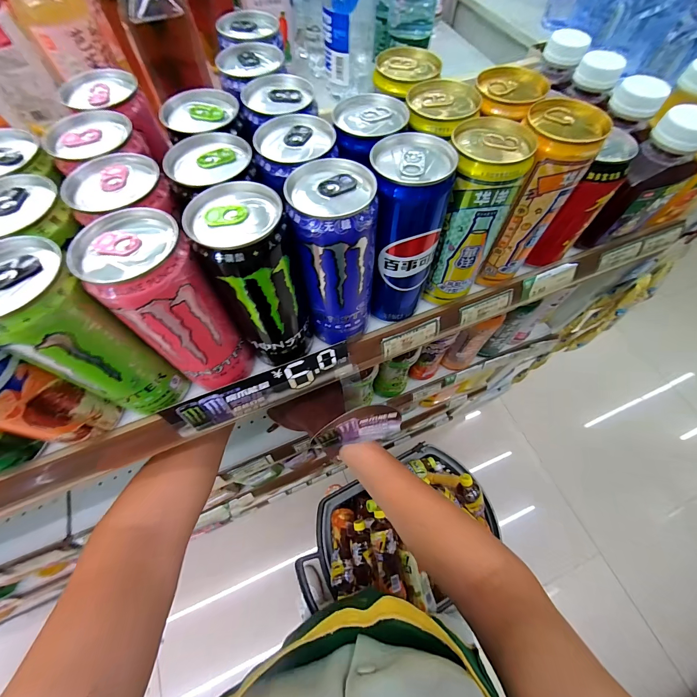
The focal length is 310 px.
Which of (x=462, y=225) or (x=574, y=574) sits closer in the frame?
(x=462, y=225)

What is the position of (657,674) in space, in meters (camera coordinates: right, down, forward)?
(1.184, 1.249, 1.196)

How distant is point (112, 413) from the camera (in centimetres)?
25.8

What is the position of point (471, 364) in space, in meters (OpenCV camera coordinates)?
(0.229, 0.030, 0.581)

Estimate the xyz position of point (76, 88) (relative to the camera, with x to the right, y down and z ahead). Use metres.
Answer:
(-0.205, -0.196, 0.236)

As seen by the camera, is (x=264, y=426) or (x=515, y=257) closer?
(x=515, y=257)

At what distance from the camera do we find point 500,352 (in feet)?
1.952

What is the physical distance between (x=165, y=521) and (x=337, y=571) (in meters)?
0.690

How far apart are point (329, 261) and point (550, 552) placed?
2.133 meters

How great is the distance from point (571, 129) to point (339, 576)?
975mm

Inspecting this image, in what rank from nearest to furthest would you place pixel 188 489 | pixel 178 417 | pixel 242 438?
pixel 178 417, pixel 188 489, pixel 242 438

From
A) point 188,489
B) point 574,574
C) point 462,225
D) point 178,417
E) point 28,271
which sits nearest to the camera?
point 28,271

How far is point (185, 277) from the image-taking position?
173 mm

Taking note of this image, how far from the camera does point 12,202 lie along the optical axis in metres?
0.181

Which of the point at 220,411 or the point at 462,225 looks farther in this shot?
the point at 220,411

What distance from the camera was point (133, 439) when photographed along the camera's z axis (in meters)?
0.272

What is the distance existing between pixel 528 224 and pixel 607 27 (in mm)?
431

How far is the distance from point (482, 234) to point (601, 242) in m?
0.192

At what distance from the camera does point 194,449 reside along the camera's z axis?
1.146 ft

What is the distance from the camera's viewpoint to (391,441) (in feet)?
4.014

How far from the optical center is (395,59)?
0.823 feet

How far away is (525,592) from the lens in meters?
0.290

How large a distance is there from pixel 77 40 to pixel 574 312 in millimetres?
822
